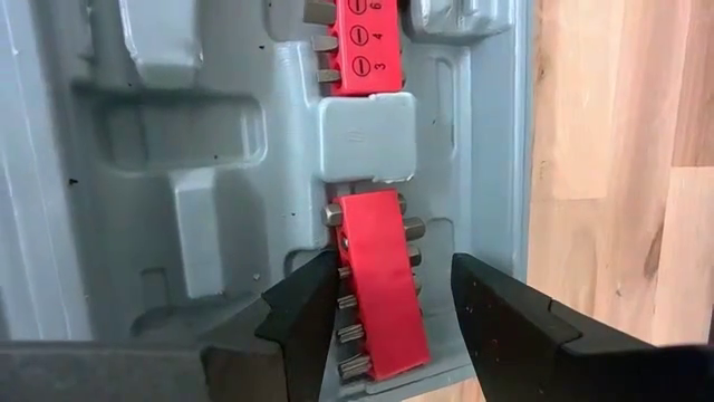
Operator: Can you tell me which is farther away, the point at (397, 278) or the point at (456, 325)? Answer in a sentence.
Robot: It would be the point at (456, 325).
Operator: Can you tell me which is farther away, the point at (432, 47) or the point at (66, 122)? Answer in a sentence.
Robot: It would be the point at (432, 47).
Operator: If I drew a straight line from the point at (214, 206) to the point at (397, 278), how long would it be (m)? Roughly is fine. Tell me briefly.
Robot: roughly 0.05 meters
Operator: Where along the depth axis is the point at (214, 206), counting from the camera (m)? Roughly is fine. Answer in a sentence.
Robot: The camera is 0.09 meters from the point at (214, 206).
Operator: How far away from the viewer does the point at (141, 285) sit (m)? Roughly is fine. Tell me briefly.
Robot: Around 0.09 meters.
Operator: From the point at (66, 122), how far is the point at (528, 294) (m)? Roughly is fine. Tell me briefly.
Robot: roughly 0.10 meters
